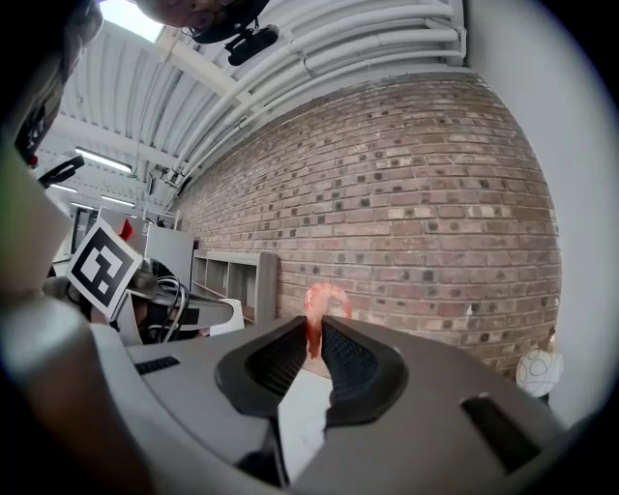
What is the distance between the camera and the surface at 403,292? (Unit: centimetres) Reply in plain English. Estimated at 46.8 cm.
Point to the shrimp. 319,307
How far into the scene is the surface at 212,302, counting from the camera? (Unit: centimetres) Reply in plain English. Roughly 15.0 cm from the viewpoint.
